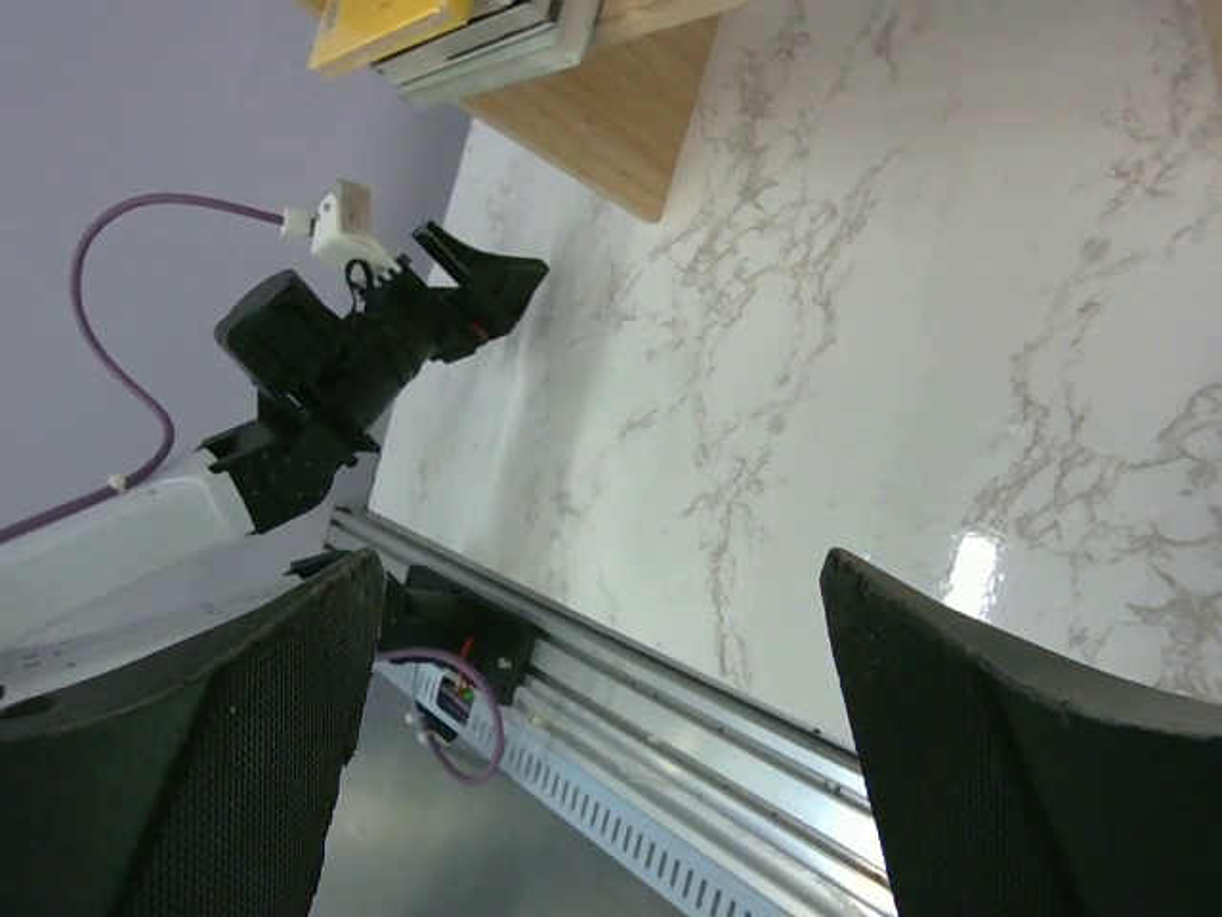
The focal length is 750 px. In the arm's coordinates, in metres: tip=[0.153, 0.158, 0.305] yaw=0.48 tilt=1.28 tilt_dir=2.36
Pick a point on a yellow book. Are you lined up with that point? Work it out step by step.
Yellow book: at (382, 31)
Going straight down, the gripper lands at: (1038, 627)
Error right in the picture ≈ -0.151 m
Error up in the picture ≈ 0.258 m
Picture right, in the arm's axes = (cos(yaw), sin(yaw)) = (cos(0.48), sin(0.48)) = (0.887, 0.462)
Picture up, in the arm's axes = (-sin(yaw), cos(yaw)) = (-0.462, 0.887)
Move = error right × picture right + error up × picture up = -0.151 × (0.887, 0.462) + 0.258 × (-0.462, 0.887) = (-0.253, 0.159) m
Target = tip + move = (0.153, 0.158) + (-0.253, 0.159) = (-0.100, 0.317) m
Length of the move = √((-0.253)² + 0.159²) = 0.299 m
Lined up (within 0.02 m)? 0.299 ≥ 0.02, so no
